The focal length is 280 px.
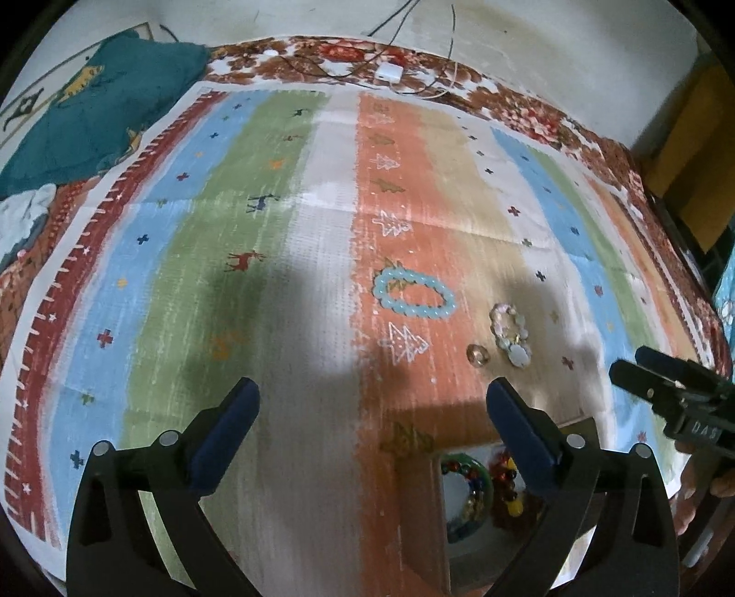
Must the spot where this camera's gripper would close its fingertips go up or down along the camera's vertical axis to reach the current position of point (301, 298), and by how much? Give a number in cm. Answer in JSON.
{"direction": "up", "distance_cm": 3.9}

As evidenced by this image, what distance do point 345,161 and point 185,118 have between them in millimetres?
356

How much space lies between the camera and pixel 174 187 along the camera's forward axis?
26.6 cm

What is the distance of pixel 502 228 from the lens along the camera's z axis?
1.111ft

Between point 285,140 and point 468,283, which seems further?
point 285,140

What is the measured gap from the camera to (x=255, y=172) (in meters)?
0.299

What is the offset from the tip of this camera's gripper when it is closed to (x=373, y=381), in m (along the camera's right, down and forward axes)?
(0.001, 0.023, 0.074)

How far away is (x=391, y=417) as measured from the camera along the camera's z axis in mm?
193

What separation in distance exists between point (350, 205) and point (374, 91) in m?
0.422

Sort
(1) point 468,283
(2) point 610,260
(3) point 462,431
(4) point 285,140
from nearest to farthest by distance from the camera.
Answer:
1. (3) point 462,431
2. (1) point 468,283
3. (4) point 285,140
4. (2) point 610,260

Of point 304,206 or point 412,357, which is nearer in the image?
point 412,357

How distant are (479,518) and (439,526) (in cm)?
8.8

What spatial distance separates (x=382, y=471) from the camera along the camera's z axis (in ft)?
0.564

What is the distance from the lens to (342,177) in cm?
32.1

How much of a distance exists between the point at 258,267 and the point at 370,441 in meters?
0.170

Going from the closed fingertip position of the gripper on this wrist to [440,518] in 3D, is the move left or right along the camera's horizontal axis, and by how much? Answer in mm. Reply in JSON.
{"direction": "right", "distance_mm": 34}

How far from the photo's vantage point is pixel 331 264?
0.827 ft

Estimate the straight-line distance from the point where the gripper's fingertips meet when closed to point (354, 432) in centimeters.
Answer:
7.6

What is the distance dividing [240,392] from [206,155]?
1.208 feet

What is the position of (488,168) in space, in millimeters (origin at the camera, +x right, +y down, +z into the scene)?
(202, -235, 423)

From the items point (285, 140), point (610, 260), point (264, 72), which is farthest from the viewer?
point (264, 72)

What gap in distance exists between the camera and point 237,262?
0.760 feet

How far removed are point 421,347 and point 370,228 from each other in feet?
0.445

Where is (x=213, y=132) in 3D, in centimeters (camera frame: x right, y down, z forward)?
(-25.4, -27.5, 33.9)

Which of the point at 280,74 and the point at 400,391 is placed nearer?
the point at 400,391

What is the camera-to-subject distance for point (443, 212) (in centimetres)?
32.6

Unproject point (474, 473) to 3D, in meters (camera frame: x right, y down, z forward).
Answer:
(0.078, 0.130, 0.177)
